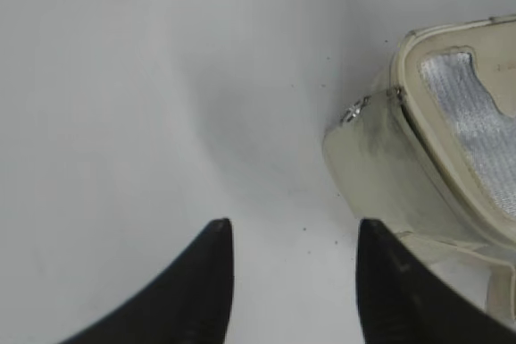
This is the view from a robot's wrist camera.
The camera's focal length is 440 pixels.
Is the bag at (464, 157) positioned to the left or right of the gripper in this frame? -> Right.
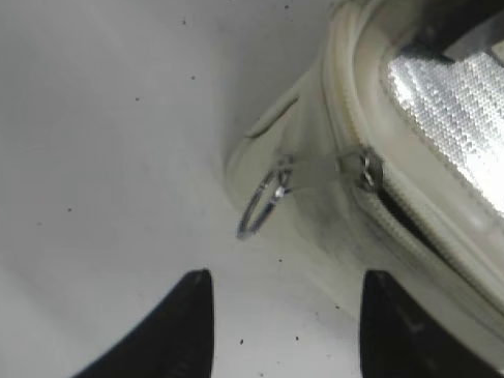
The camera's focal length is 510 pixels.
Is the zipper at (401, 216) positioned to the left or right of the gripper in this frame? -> Right.
